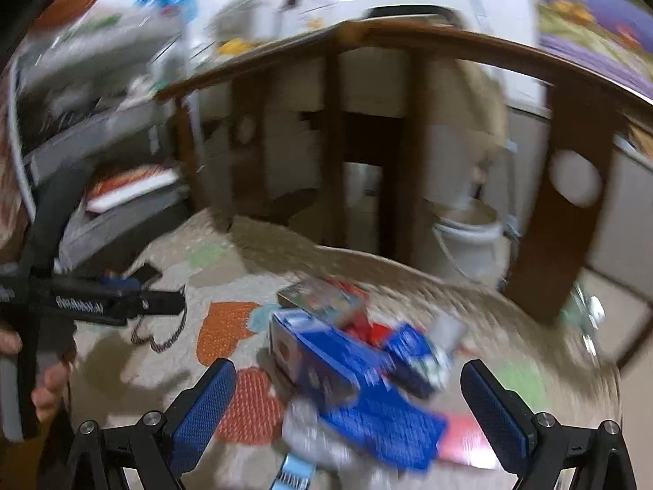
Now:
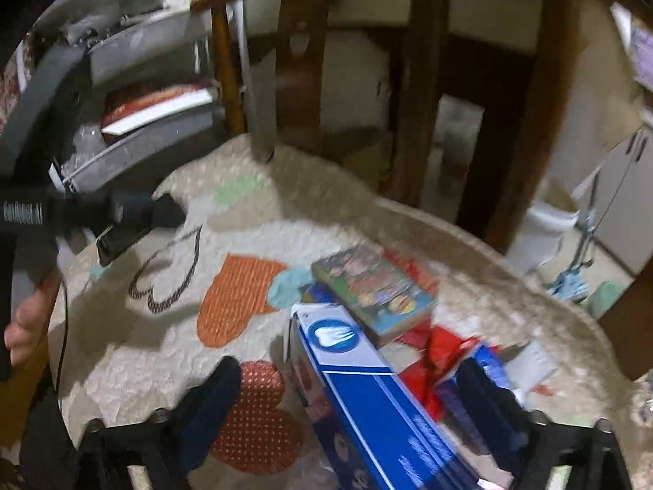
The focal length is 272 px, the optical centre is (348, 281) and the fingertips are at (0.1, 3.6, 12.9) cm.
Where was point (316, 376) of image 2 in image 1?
[292, 339]
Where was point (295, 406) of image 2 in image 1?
[280, 385]
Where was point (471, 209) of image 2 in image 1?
[384, 241]
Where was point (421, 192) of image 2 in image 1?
[346, 237]
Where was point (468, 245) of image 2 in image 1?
[384, 264]
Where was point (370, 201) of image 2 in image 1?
[311, 250]
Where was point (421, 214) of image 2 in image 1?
[347, 250]
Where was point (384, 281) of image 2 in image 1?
[328, 294]
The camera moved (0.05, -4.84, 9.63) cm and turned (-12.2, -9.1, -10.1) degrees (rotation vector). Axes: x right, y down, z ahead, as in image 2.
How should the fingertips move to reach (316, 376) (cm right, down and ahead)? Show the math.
Match in image 1: (292, 339)
Lens distortion: small
With the camera's turn undone = (292, 339) rotated by (12.2, 9.1, 10.1) degrees = (333, 273)
Parallax in y = 273 − 376 = -103 px
Pixels from centre = 273 − 281 = -8 px
Depth = (focal length × move down − pixels from centre × move ahead) ÷ parallax = (272 × (-4.84) − (-8) × 9.63) ÷ (-103) = (-1316.48 − (-77.04)) ÷ (-103) = -1239.44 ÷ (-103) = 12.0 cm
Right of the camera ≈ -1.5 cm
Down from the camera ≈ 4.4 cm
Offset = (right, down, depth) − fingertips = (-1.5, 4.4, 12.0) − (0.1, 3.6, 12.9) = (-1.6, 0.8, -0.9) cm
Between the fingers? yes
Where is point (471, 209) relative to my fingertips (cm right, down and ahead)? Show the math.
Match in image 1: (384, 241)
Lens distortion: too large to triangulate
Estimated depth ≈ 24.7 cm
Right of the camera ≈ 12.3 cm
Down from the camera ≈ -7.3 cm
Offset = (right, down, depth) − fingertips = (12.3, -7.3, 24.7) − (0.1, 3.6, 12.9) = (12.2, -10.9, 11.8) cm
Between the fingers? no
